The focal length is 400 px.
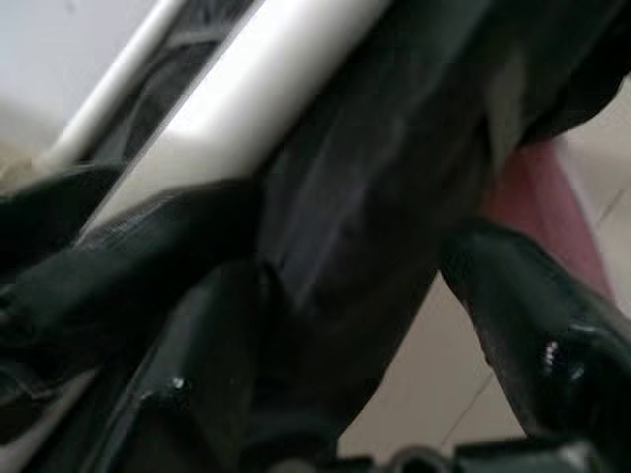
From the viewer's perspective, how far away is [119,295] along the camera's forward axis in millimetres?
67

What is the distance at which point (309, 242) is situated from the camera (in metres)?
0.099

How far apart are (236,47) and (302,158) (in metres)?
0.031

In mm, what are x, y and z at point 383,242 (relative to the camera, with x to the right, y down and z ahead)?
(17, 3, 99)

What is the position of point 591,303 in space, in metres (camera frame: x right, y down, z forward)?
(0.042, 0.011, 0.060)

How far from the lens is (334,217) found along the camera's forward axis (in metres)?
0.097

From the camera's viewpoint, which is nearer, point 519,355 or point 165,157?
point 519,355

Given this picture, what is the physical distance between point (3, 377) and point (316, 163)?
0.245 feet

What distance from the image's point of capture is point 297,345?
0.099 metres

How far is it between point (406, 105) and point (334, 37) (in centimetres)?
2.6

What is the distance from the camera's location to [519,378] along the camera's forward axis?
6.5cm

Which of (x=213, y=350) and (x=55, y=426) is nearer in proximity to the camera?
(x=213, y=350)

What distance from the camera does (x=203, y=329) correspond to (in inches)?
2.58

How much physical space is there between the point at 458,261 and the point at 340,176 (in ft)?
0.111

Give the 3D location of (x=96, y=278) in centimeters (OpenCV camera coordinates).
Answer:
(-3.6, 0.8, 6.5)

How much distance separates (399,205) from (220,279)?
4.6 centimetres

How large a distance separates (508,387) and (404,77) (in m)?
0.070

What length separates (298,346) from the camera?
0.325ft

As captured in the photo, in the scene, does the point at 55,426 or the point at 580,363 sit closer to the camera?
the point at 580,363

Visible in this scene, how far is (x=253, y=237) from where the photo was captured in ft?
0.340

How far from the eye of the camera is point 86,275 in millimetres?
65
